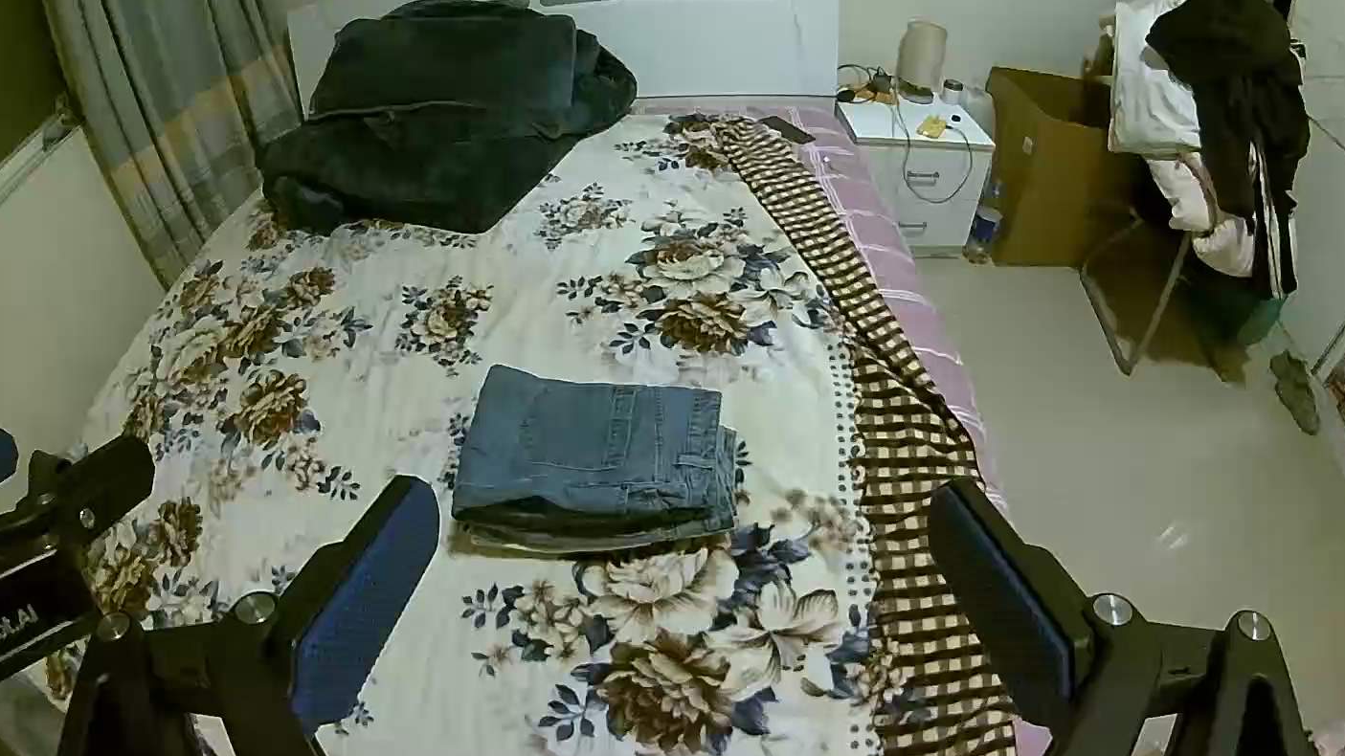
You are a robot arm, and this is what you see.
[request] how long the blue jeans at column 566, row 467 in real life
[cm] No need to be exact. Say it as you would aloud.
[reply] thirty-two centimetres
[request] Which object, the cardboard box at column 1065, row 199 or the floral bedspread at column 650, row 726, has more distance to the camera?
[reply] the cardboard box
[request] how far apart the blue jeans at column 566, row 467 and the floral bedspread at column 650, row 726
[cm] No need to be exact. Say it as you would aloud.
[reply] thirty-one centimetres
